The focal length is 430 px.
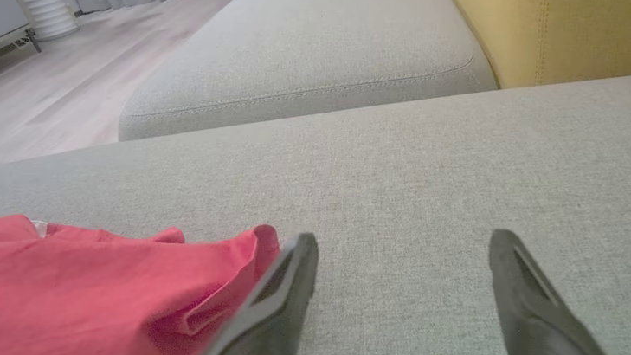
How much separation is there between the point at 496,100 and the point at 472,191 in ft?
0.506

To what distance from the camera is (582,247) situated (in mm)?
197

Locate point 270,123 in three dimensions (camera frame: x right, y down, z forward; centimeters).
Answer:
(-4.2, -5.2, 43.5)

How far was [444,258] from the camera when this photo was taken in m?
0.214

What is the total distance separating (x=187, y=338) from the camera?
17.7 centimetres

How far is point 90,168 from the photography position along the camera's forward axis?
43.2 centimetres

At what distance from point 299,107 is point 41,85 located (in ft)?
7.020

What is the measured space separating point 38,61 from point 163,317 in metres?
3.088

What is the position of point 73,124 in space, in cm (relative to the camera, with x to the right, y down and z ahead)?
(-86.5, -18.7, 173.5)

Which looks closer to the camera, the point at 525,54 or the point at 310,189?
the point at 310,189

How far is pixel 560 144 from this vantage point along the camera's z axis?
0.910 feet

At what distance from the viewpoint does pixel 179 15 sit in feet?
10.297

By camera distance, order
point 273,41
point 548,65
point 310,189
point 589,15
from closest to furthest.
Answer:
point 310,189, point 589,15, point 548,65, point 273,41

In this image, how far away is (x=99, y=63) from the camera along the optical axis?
96.30 inches

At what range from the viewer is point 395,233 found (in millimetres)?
239

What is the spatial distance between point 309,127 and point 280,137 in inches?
1.11

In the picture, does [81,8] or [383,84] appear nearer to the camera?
[383,84]
